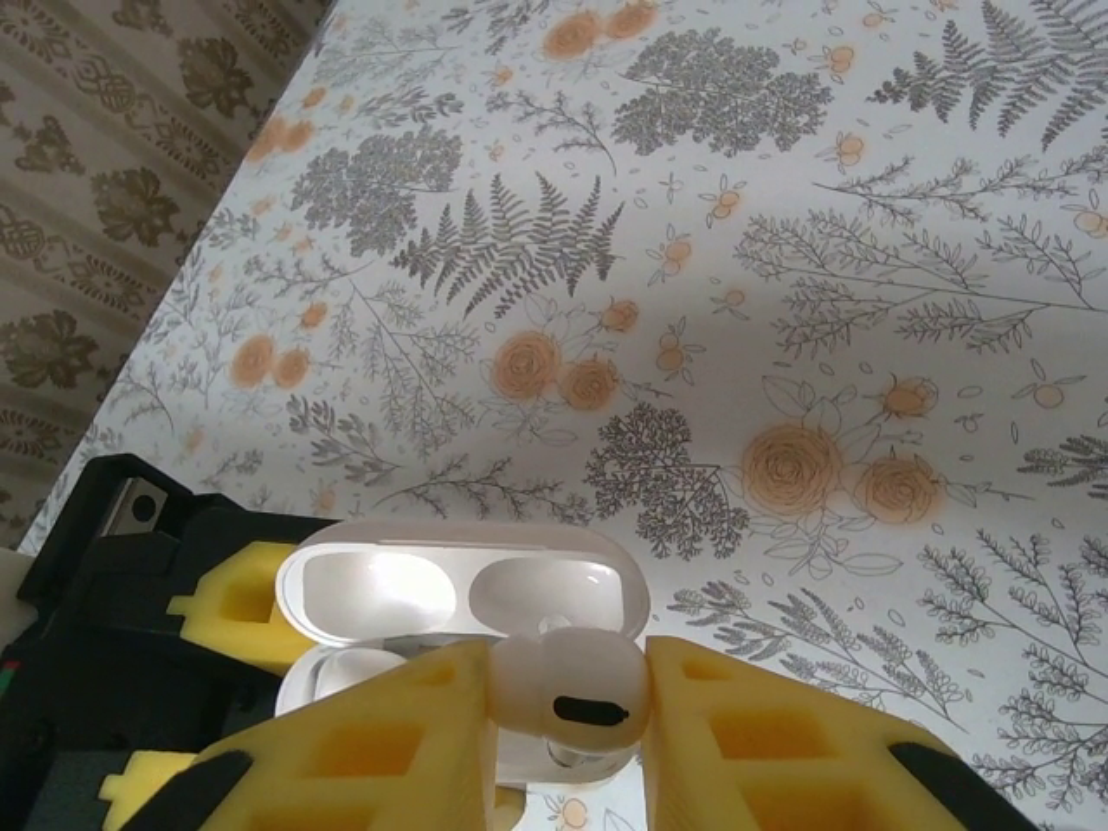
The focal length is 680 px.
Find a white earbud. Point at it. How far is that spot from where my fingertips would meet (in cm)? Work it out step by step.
Where the fingertips would meet: pixel (567, 672), depth ≈ 9.3 cm
White earbud: pixel (572, 684), depth ≈ 8.1 cm
Forward = object depth - fingertip depth = 8.1 - 9.3 = -1.2 cm
Right of the fingertips ≈ 0.0 cm
Down from the fingertips ≈ -0.3 cm
Straight-line distance = sqrt(forward^2 + right^2 + down^2) = sqrt((-1.2)^2 + 0.0^2 + (-0.3)^2) = 1.2 cm
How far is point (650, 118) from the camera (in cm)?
38.8
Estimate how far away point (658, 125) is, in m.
0.383
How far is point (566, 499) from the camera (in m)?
0.323
